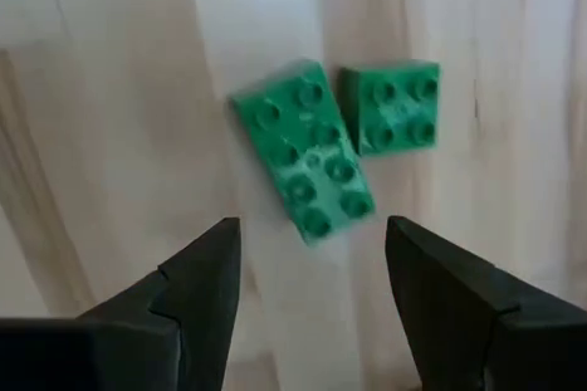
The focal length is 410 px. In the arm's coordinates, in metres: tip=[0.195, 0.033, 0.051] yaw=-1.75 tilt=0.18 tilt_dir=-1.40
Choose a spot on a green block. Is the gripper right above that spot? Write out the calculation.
Green block: at (287, 110)
Going straight down, the gripper lands at: (282, 182)
Error right in the image ≈ 0.001 m
Error up in the image ≈ 0.027 m
Image right, in the arm's axes = (cos(yaw), sin(yaw)) = (cos(-1.75), sin(-1.75)) = (-0.178, -0.984)
Image up, in the arm's axes = (-sin(yaw), cos(yaw)) = (0.984, -0.178)
Move = error right * image right + error up * image up = 0.001 * (-0.178, -0.984) + 0.027 * (0.984, -0.178) = (0.026, -0.006) m
Goal = tip + move = (0.195, 0.033) + (0.026, -0.006) = (0.221, 0.027) m
Length of the move = sqrt(0.026^2 + (-0.006)^2) = 0.027 m
Lined up (within 0.02 m)? 0.027 >= 0.02, so no
